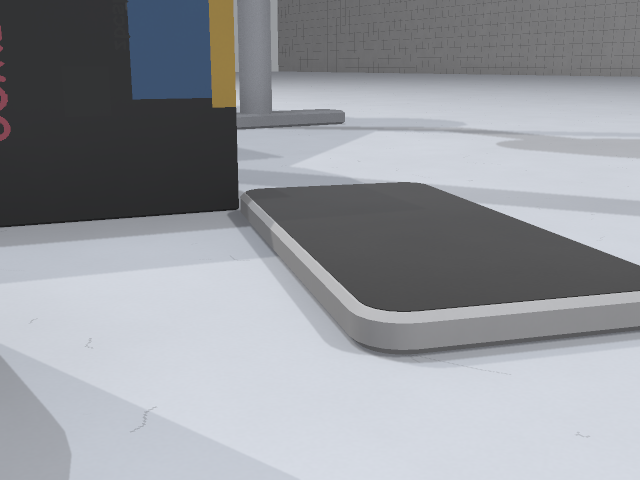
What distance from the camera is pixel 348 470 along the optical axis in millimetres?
99

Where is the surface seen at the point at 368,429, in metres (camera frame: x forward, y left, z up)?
(0.110, -0.007, -0.028)

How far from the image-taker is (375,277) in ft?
0.520

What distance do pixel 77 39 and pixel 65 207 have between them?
5.5 cm

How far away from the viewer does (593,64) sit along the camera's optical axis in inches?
119.44

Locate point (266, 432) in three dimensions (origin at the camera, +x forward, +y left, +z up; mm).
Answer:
(109, 8, -28)

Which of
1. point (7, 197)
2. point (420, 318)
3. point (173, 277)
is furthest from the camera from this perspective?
point (7, 197)

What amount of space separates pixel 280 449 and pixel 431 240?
0.320 ft

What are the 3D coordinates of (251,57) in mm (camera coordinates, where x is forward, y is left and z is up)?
(611, 55, 147)

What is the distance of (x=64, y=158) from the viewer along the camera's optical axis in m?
0.249

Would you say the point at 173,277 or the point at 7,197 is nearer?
the point at 173,277

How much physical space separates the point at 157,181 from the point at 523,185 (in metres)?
0.160

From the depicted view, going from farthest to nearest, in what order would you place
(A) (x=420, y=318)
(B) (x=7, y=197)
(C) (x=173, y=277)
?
(B) (x=7, y=197)
(C) (x=173, y=277)
(A) (x=420, y=318)

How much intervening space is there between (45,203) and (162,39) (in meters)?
0.067

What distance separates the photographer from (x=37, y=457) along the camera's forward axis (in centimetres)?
10.3

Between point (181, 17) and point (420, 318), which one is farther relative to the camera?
point (181, 17)

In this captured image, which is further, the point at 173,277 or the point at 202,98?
the point at 202,98

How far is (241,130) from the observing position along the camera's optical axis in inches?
23.84

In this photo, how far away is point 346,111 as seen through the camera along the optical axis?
84.2cm

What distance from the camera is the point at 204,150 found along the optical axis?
10.48 inches

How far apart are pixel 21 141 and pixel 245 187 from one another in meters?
0.105

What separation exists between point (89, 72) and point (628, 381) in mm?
191

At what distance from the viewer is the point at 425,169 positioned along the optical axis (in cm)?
38.0
